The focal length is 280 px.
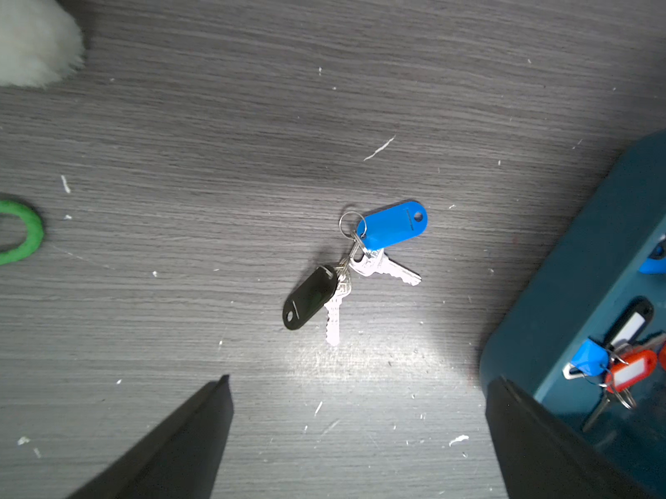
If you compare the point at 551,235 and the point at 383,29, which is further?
the point at 551,235

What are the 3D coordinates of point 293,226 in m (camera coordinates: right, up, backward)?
(-0.025, 0.014, -0.183)

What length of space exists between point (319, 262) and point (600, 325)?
21.7cm

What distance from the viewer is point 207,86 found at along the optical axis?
6.60 inches

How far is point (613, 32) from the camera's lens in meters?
0.169

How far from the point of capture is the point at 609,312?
0.649ft

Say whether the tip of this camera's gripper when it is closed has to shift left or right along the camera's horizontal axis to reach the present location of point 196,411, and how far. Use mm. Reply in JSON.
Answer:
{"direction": "left", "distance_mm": 44}

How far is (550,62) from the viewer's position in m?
0.171

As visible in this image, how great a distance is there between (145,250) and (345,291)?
0.128 metres

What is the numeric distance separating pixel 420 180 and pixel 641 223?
0.391ft

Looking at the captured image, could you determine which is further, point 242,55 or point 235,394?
point 235,394

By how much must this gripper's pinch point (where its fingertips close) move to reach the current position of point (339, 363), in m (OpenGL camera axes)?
(-0.001, -0.027, -0.103)

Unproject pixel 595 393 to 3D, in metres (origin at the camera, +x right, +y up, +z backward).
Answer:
(0.209, -0.108, -0.210)

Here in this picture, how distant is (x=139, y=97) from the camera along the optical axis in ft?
0.549

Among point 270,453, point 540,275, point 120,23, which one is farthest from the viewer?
point 270,453

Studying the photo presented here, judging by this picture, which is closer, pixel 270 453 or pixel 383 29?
pixel 383 29

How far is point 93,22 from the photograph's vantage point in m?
0.160

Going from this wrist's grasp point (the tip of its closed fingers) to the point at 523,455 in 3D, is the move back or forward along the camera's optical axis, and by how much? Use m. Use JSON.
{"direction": "back", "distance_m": 0.020}

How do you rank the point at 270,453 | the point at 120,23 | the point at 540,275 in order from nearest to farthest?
the point at 120,23 → the point at 540,275 → the point at 270,453

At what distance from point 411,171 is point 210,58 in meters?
0.136

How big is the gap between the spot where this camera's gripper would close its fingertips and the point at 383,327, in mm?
104

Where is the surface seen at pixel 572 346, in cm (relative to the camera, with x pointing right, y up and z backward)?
(12.2, -4.6, -13.4)

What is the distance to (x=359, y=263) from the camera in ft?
0.614

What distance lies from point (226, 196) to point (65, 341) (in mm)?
132

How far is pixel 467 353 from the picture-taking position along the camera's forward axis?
0.664 feet

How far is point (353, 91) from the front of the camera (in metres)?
0.170

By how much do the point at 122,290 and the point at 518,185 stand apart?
268 millimetres
